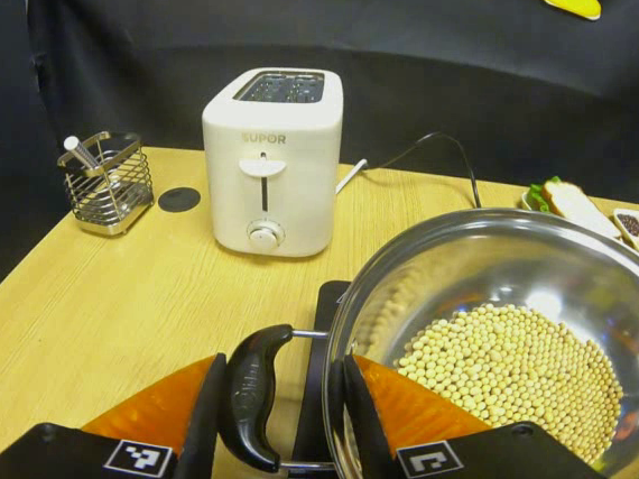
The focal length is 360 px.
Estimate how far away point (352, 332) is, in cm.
15.1
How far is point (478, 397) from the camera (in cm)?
16.5
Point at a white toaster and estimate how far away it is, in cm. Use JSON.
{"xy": [276, 114], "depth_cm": 26.3}
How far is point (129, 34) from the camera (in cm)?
49.4
